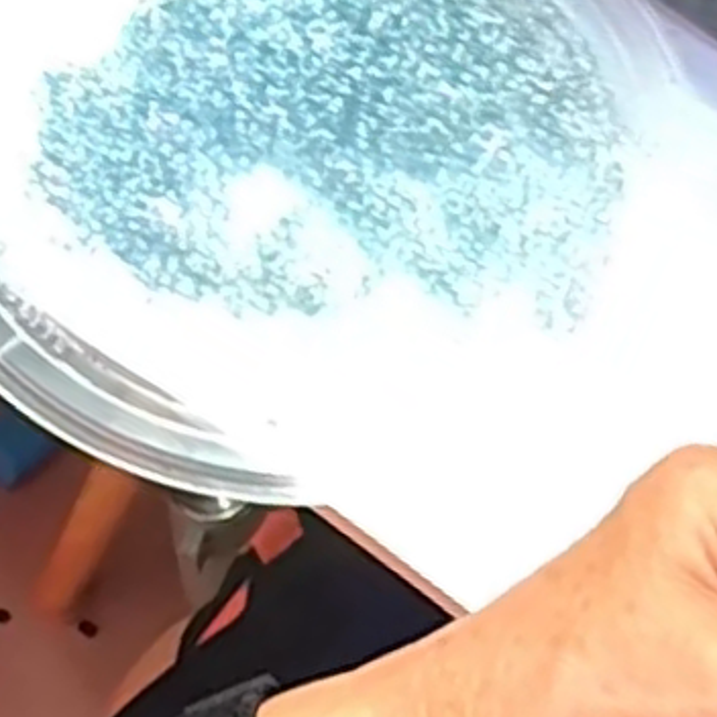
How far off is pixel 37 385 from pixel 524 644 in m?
0.151

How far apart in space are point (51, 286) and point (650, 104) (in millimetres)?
197

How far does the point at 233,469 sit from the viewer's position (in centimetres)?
33.3

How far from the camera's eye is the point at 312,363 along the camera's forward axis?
0.355 m

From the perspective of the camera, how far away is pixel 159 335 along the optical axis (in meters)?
0.353

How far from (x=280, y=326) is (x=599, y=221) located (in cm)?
10.3

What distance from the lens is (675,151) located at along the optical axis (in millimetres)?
399

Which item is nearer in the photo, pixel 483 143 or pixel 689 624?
pixel 689 624

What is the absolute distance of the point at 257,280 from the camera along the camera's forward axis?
36.1 cm

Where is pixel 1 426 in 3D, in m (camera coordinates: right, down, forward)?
(-0.301, 0.057, 1.062)

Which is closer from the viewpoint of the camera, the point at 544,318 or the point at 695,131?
the point at 544,318

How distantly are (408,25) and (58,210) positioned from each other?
12.2cm

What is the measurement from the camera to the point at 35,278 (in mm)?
354

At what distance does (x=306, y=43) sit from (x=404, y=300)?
8.7cm

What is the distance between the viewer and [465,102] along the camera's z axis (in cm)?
38.4

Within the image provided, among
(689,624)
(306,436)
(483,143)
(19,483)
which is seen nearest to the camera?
(689,624)

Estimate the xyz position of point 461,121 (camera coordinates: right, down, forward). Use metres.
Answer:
(0.031, -0.072, 0.382)

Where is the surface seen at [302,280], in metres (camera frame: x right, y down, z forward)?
(-0.016, -0.023, 0.363)

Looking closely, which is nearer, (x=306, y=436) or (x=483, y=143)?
(x=306, y=436)

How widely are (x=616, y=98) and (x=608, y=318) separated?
0.079 metres

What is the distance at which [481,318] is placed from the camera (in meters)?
0.362

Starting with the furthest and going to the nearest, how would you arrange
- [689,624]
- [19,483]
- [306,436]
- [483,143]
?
[19,483] → [483,143] → [306,436] → [689,624]

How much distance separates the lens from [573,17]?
0.410 meters
